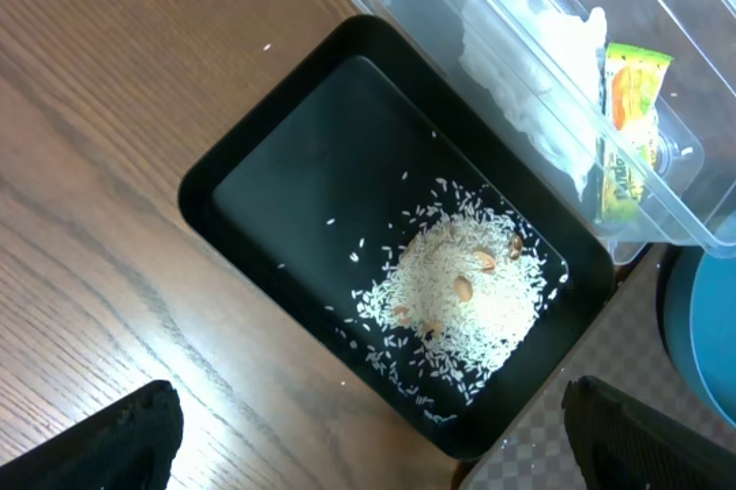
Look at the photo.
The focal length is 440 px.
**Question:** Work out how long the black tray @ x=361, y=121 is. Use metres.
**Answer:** ~0.282 metres

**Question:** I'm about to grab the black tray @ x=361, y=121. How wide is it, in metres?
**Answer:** ~0.193 metres

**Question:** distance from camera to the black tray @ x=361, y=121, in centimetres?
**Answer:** ~33.1 centimetres

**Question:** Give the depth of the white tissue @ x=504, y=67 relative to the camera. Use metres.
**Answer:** ~0.303 metres

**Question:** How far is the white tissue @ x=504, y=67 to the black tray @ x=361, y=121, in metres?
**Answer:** ~0.107 metres

